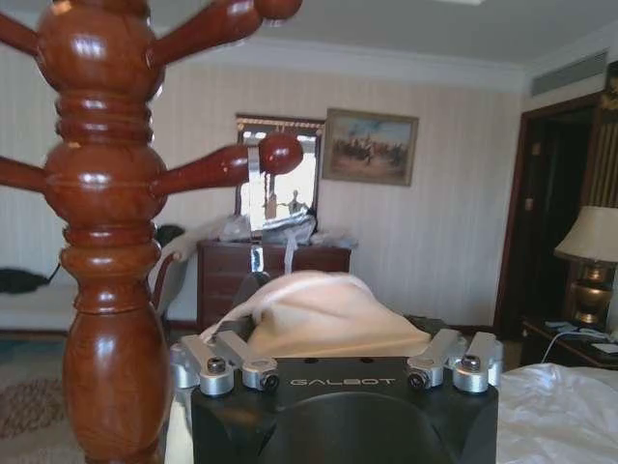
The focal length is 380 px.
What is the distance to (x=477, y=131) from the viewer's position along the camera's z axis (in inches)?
135.81

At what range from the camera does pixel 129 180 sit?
274mm

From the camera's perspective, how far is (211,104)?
10.441 ft

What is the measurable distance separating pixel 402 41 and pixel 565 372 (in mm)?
2569

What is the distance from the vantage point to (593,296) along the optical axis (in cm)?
226.6

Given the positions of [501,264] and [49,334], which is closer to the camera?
[49,334]

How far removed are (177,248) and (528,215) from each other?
9.956 feet

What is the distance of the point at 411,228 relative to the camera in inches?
138.36

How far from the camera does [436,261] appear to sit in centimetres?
358.2

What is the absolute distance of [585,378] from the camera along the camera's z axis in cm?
147.1

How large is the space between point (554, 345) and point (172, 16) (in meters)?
3.30

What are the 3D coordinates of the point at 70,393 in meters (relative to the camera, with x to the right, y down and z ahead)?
(-0.187, 0.121, 0.293)

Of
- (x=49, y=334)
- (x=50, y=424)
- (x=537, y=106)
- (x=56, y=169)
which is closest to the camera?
(x=56, y=169)

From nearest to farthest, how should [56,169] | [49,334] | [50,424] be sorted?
1. [56,169]
2. [50,424]
3. [49,334]

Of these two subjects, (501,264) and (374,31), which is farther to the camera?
(501,264)

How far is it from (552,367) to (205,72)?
3111 millimetres

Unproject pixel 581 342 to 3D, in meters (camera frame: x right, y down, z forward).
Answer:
(1.491, 0.580, 2.082)

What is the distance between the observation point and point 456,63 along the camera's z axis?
3341mm

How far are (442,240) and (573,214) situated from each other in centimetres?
110.0

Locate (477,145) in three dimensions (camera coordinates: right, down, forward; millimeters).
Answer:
(1520, -840, 3467)

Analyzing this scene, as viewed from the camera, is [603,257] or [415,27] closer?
[603,257]

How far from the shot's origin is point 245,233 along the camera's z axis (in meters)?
2.89

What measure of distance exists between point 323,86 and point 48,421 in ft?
9.88
